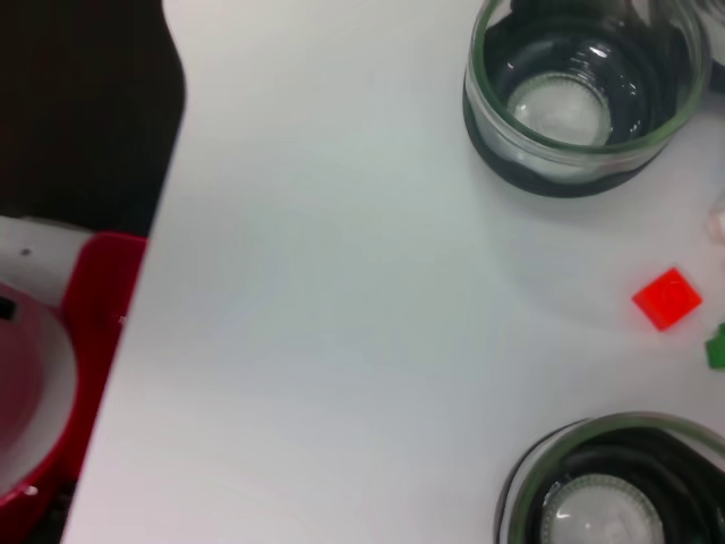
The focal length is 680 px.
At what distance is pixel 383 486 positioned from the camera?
243 millimetres

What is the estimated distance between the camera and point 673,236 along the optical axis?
0.264m

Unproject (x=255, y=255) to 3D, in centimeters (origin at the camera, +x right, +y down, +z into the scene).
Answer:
(-4.5, -0.7, 27.1)

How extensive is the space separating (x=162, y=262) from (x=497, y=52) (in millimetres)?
152

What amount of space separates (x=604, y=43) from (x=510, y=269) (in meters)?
0.094

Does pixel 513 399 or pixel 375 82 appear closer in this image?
pixel 513 399

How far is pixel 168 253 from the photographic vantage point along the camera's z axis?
27.2cm

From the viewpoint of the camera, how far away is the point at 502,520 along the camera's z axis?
237mm

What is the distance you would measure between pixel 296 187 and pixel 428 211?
0.180 feet

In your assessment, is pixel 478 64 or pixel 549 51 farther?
pixel 549 51

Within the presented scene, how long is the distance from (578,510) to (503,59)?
166 millimetres

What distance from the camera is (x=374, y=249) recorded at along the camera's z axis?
0.884 ft

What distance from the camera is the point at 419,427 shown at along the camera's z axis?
248 millimetres

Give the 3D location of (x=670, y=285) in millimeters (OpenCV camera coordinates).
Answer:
(108, 4, 250)

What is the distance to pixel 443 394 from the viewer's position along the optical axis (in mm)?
251

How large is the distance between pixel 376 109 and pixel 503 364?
0.385 feet

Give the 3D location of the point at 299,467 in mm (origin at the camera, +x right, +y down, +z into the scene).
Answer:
(-25, 69, 246)

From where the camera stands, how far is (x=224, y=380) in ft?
0.842

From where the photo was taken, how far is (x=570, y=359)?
9.94 inches

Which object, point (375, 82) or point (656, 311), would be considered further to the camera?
point (375, 82)

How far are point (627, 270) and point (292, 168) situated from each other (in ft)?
0.450
